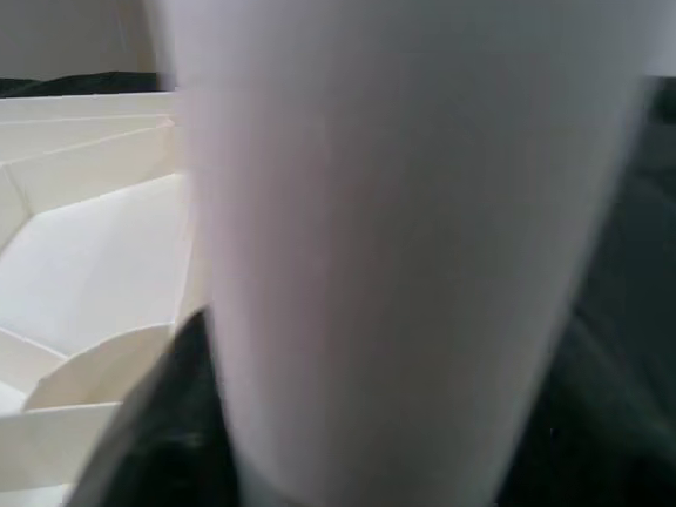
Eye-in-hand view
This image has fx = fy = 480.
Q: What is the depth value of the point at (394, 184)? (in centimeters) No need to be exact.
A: 5 centimeters
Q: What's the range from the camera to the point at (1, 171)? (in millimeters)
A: 263 millimeters
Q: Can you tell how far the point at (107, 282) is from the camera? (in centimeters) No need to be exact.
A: 21 centimeters
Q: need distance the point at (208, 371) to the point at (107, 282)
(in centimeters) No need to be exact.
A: 17 centimeters
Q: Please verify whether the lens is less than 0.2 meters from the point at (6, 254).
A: no
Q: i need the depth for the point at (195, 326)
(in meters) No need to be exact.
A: 0.07 meters
